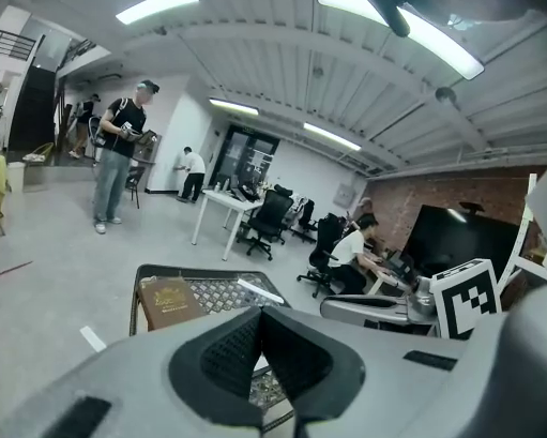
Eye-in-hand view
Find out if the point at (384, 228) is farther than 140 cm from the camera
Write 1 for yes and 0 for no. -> 1
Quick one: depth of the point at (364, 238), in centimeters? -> 204.6 cm
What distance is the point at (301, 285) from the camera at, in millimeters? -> 2224 mm
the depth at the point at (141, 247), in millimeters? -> 1431 mm
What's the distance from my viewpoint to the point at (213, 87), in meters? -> 3.142 m
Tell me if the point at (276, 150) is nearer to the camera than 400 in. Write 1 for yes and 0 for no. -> 1
